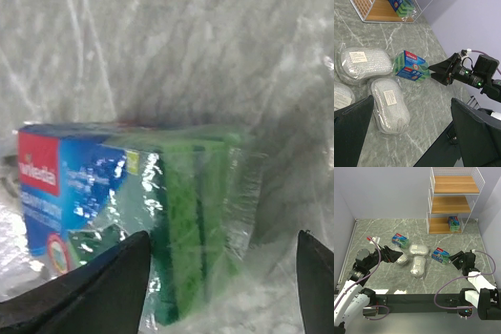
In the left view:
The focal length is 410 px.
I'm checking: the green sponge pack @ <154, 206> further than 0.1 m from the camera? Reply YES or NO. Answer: YES
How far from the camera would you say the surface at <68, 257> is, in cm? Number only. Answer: 19.9
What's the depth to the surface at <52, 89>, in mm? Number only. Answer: 333
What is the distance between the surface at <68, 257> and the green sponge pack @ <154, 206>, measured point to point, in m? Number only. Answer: 0.070
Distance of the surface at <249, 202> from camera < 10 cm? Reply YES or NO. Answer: NO
